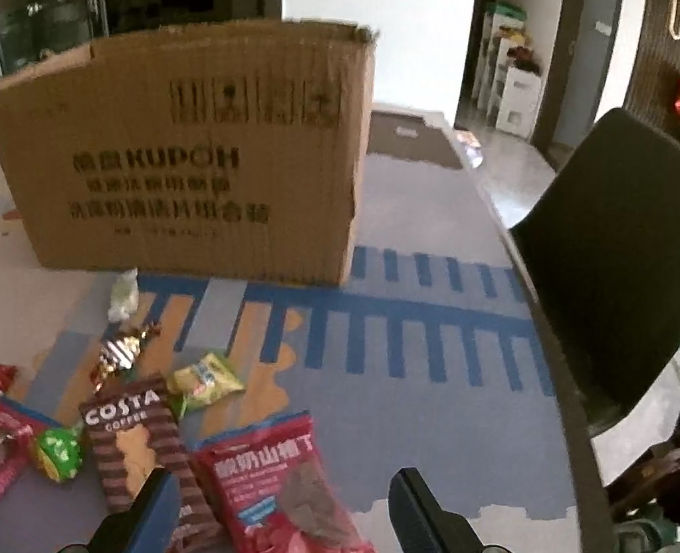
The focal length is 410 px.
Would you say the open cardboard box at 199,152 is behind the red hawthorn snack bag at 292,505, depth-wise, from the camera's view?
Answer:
Yes
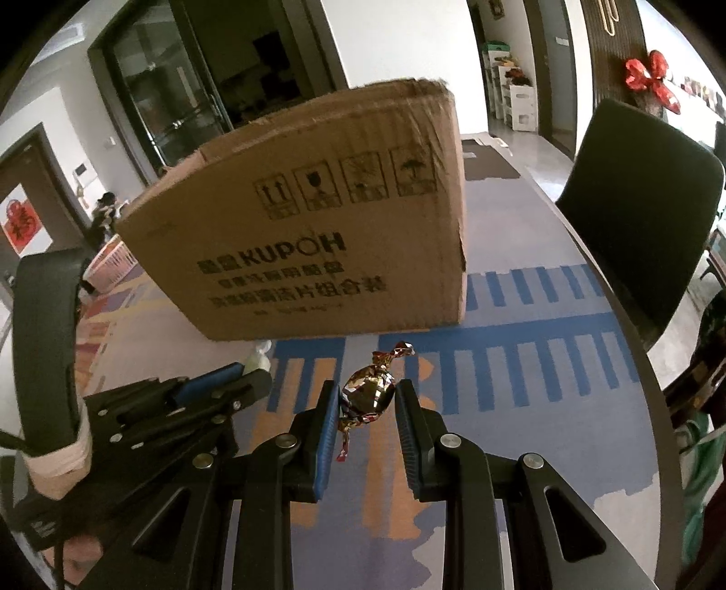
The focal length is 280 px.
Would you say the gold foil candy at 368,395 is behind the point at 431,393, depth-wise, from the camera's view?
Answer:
No
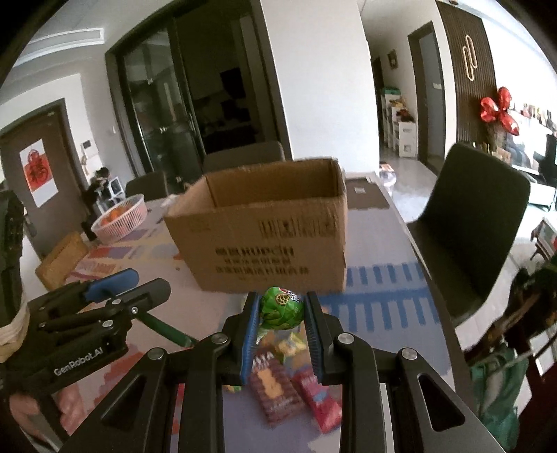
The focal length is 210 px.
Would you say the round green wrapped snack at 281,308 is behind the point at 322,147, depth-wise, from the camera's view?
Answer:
No
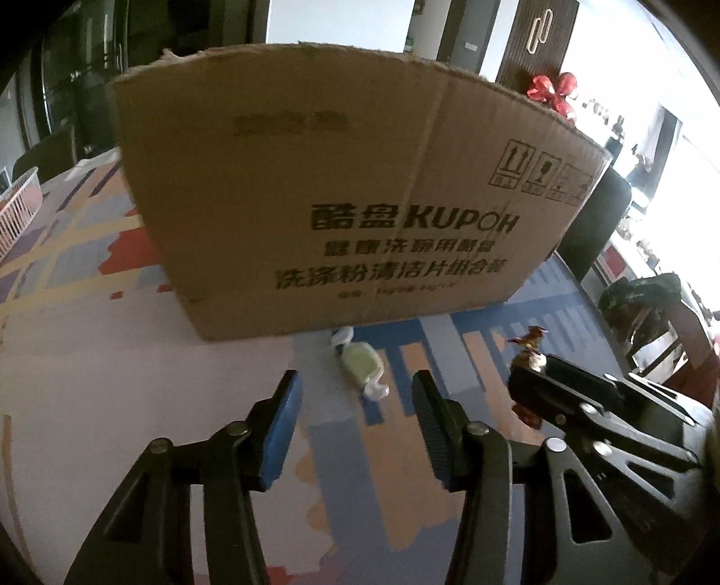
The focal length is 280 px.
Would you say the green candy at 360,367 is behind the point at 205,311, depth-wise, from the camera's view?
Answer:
Yes
